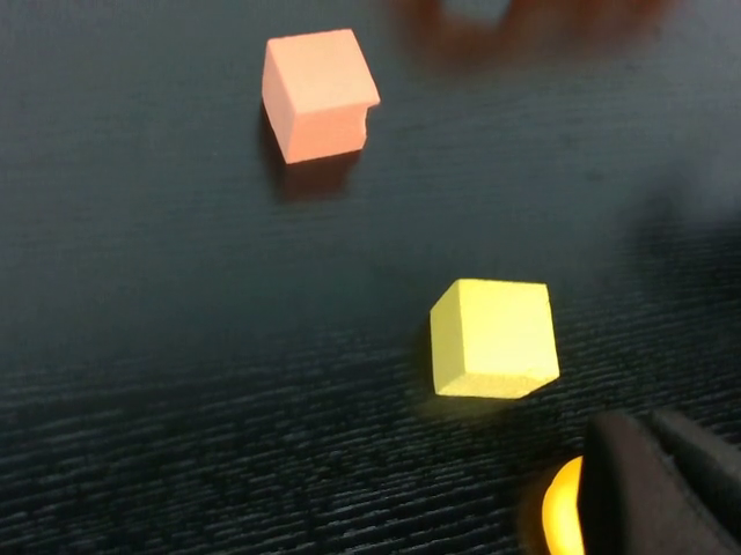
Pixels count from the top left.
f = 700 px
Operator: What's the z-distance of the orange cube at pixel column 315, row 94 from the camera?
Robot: 28.5cm
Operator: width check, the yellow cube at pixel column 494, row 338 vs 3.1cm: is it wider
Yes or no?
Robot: Yes
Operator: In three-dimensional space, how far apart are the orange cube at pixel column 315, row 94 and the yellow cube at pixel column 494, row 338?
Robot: 12.2cm
